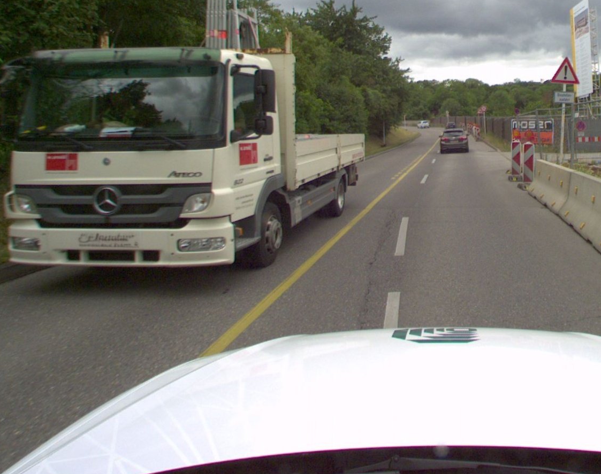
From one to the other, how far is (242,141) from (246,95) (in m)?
0.50

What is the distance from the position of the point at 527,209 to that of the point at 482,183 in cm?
505

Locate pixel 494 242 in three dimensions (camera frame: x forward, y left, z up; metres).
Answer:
(6.99, -2.69, -0.13)

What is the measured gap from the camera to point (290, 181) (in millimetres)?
7056

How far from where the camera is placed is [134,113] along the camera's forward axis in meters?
7.25

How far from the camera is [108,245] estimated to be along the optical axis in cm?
633

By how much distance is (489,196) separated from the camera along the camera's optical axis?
448 inches

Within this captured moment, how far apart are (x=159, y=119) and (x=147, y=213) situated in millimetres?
1711

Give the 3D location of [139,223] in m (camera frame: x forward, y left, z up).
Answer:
(6.06, 1.59, 0.18)

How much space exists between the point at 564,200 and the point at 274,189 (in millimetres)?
5435

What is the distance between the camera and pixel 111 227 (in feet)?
20.2

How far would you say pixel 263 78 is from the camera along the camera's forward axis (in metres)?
6.14

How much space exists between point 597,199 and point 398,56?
154ft

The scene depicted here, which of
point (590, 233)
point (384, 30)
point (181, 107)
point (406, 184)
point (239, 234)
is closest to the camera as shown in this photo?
point (239, 234)

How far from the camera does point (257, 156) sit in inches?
235

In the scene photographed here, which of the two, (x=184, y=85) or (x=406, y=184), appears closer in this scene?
(x=184, y=85)

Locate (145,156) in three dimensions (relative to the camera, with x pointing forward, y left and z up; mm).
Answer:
(5522, 1447, 802)

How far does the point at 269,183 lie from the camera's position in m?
6.34

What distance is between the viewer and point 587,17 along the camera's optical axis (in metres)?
25.2

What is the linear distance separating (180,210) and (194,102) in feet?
6.62

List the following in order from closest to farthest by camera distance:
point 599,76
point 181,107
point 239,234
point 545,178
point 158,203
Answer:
point 158,203, point 239,234, point 181,107, point 545,178, point 599,76

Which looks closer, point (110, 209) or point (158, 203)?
point (158, 203)

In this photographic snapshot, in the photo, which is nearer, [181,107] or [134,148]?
[134,148]
